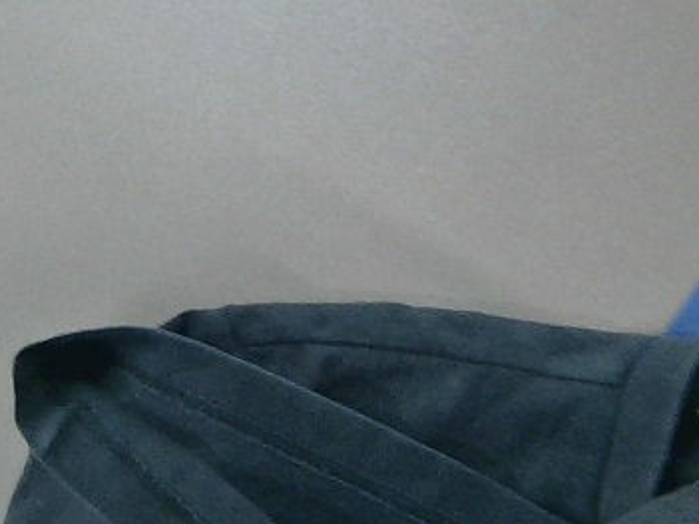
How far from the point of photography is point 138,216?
1.017ft

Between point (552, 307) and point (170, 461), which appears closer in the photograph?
point (552, 307)

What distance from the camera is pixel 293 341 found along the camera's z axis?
0.290 meters

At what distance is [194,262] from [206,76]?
6.2 cm

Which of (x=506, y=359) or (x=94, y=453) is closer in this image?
(x=506, y=359)

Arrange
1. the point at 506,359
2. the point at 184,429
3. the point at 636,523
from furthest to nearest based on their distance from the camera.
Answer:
the point at 184,429
the point at 506,359
the point at 636,523

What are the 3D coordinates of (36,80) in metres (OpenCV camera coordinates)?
(-0.111, -0.065, 0.324)

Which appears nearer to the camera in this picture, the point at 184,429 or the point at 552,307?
the point at 552,307

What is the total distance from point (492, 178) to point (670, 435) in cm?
8.9

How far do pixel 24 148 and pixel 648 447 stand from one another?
227 millimetres

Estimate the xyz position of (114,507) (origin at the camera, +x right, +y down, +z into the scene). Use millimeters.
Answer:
(-79, 83, 302)

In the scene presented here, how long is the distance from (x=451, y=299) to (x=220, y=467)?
92 millimetres

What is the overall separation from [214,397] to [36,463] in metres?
0.071

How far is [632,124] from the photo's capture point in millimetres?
278

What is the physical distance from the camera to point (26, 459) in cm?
31.2

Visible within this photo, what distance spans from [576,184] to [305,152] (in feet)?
0.273

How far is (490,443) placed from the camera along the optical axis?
0.906ft

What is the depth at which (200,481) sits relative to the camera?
29.6 cm

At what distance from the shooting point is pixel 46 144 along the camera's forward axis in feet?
1.053

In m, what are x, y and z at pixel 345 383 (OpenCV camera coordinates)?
(-0.001, 0.038, 0.287)

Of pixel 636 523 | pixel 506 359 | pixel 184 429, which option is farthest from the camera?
pixel 184 429

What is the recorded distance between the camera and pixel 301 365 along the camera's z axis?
290 millimetres

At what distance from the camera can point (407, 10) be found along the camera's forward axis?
0.296 m
